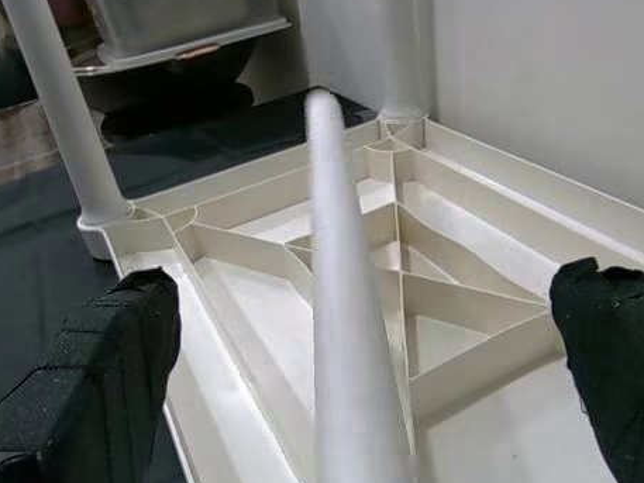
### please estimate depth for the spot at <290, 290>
41.1 cm

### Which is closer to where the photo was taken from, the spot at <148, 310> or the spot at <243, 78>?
the spot at <148, 310>

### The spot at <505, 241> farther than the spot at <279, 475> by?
16.2 cm

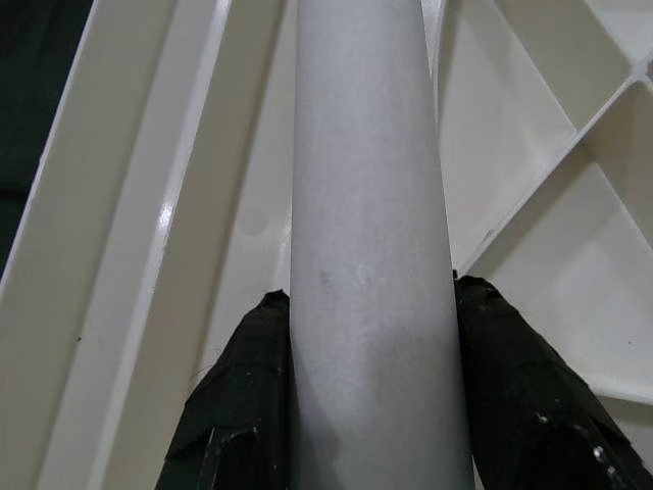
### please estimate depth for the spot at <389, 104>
8.6 cm

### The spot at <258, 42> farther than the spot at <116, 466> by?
3.2 cm

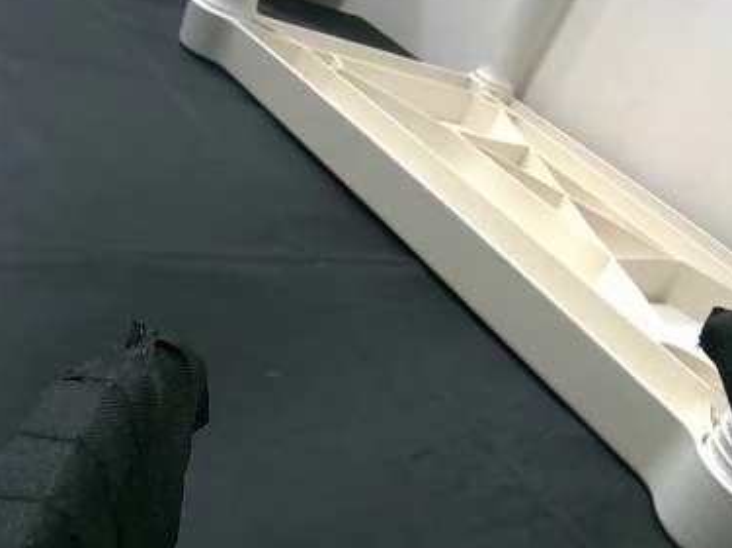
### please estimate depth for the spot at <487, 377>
38.3 cm

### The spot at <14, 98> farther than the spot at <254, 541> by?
17.8 cm

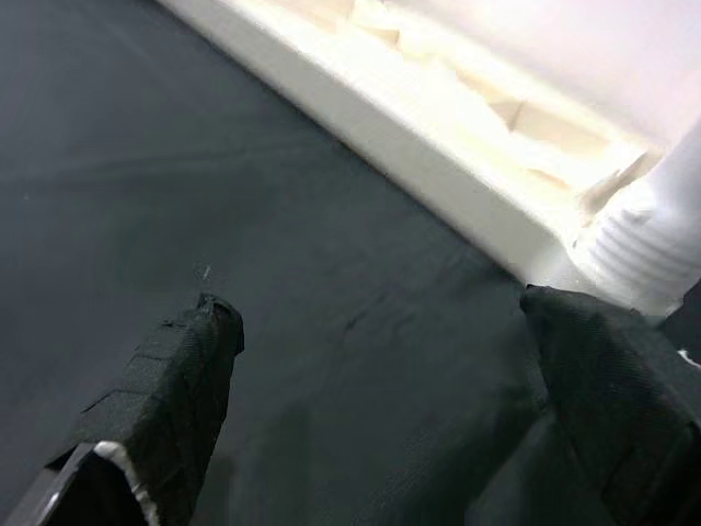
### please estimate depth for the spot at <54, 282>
15.4 cm

